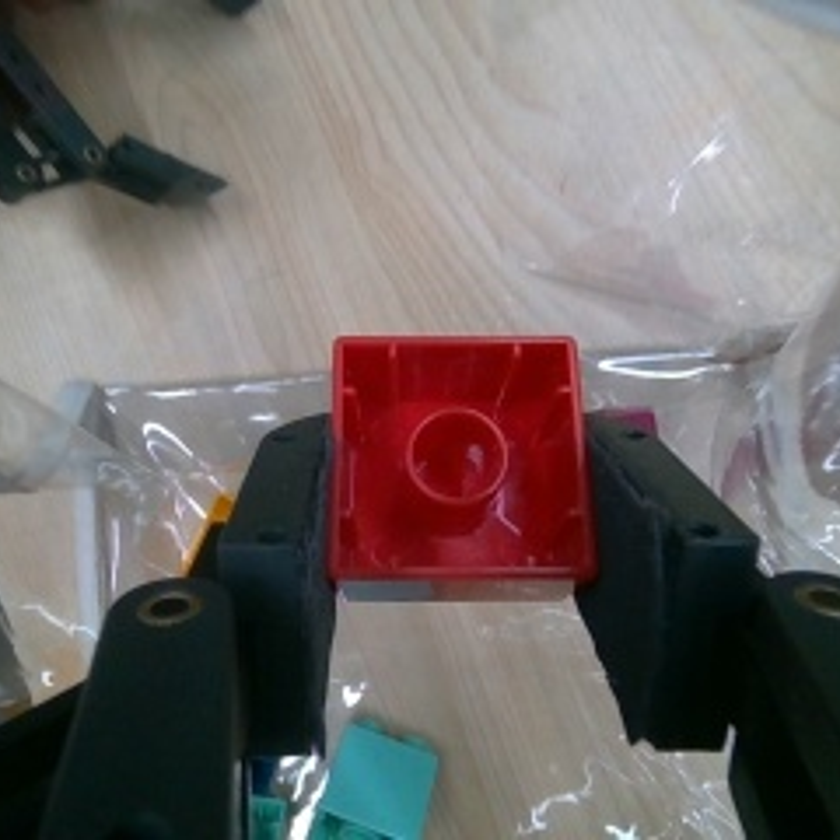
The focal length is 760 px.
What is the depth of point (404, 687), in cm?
25.7
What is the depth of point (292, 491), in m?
0.083
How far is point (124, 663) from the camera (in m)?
0.062
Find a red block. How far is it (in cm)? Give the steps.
Location: (456, 526)
Opposite edges: (462, 341), (462, 596)
Span in pixels = 596 - 341 = 255 px
Physical span: about 3.3 cm
Depth = focal length * physical span / span in pixels = 760 * 3.3 / 255 = 9.8 cm
